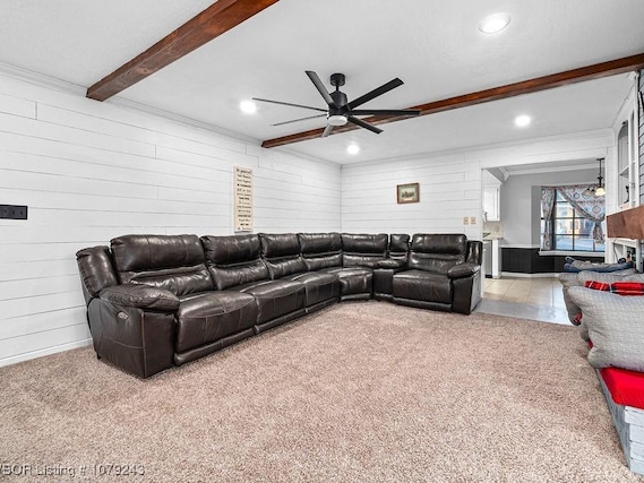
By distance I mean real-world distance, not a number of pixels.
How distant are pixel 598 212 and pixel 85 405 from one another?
9489 mm

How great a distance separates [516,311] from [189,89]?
4.70 metres

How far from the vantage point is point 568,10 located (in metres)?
1.97

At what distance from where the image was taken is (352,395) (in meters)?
2.11

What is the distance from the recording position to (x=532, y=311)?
13.9 feet

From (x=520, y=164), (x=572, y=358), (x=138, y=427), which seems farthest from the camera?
(x=520, y=164)

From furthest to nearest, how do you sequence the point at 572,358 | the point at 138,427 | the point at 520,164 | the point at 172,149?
the point at 520,164 → the point at 172,149 → the point at 572,358 → the point at 138,427

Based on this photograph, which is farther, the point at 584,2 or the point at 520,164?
the point at 520,164

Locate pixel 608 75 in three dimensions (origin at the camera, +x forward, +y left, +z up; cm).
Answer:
(263, -238, 138)

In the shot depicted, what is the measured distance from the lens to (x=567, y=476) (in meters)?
1.39

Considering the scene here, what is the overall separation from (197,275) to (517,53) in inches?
139

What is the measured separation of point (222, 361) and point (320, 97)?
2677 millimetres

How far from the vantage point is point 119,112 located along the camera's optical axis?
3.39 metres

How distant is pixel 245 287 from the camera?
354 cm

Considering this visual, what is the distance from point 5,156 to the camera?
107 inches

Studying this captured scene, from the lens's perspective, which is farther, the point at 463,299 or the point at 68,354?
the point at 463,299

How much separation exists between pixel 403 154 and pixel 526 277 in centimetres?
429

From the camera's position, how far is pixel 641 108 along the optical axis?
2.63m

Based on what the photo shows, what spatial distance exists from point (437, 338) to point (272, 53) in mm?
2940

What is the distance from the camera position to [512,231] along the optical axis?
7640mm

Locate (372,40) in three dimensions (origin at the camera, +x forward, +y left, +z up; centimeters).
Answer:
(232, -37, 145)

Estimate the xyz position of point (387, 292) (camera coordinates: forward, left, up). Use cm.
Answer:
(468, -96, -74)

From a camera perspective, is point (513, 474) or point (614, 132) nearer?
point (513, 474)
